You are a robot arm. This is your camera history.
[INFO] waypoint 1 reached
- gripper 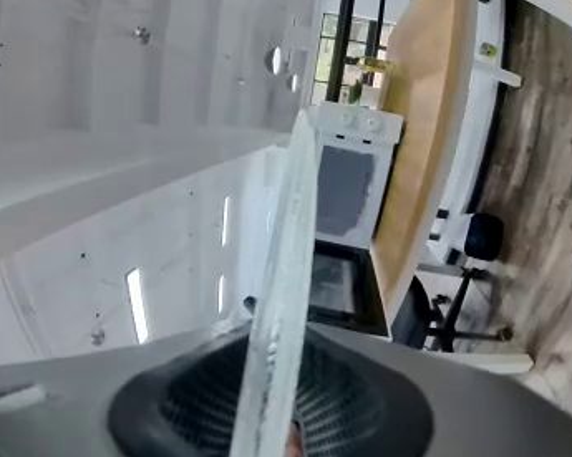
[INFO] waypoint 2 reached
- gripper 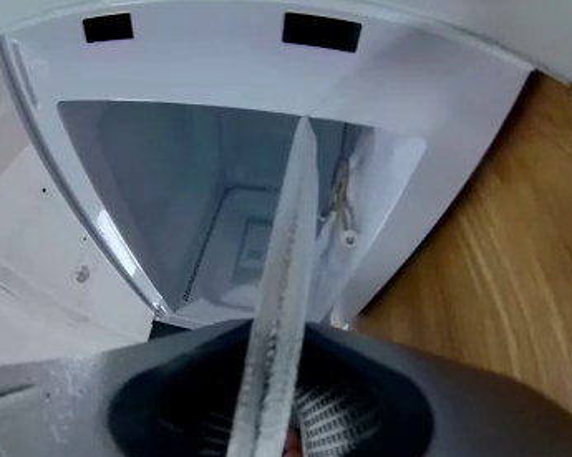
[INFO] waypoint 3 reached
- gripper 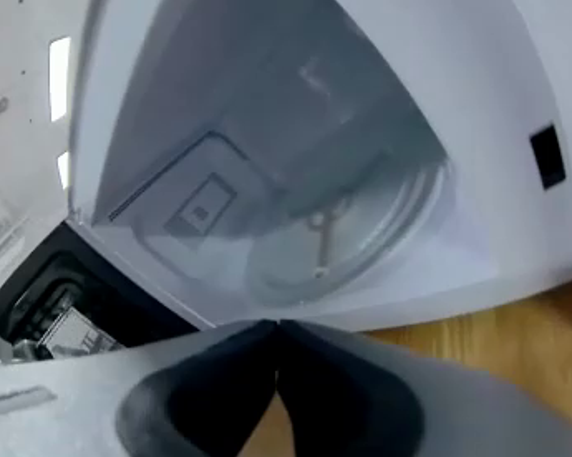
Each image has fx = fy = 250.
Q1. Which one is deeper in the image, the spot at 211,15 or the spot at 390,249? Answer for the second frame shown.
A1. Probably the spot at 390,249.

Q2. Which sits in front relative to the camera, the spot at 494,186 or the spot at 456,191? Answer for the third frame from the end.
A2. The spot at 494,186, by the look of it.

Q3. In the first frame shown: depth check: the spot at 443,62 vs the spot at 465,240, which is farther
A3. I'd go with the spot at 465,240.

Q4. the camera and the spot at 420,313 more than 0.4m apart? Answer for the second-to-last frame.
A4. nope

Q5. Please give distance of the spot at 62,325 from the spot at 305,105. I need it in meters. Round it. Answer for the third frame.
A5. About 0.40m apart.

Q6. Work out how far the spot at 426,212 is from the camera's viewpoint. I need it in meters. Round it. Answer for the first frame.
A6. Approximately 0.53m.

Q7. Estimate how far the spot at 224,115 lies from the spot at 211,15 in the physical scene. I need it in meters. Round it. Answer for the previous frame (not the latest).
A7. Roughly 0.31m in a straight line.

